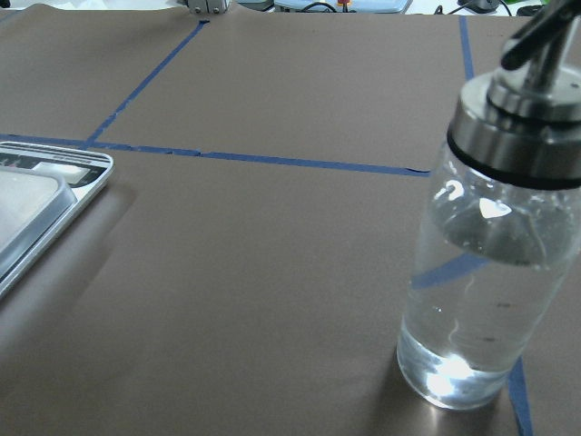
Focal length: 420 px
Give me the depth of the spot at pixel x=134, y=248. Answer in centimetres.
32.6 cm

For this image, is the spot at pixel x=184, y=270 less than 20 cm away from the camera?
Nope

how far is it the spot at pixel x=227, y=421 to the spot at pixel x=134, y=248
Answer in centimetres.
15.6 cm

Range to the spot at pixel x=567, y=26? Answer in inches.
4.7 in

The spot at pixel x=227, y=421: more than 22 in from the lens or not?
Nope

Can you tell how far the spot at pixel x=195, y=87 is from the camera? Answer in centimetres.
51.8 cm

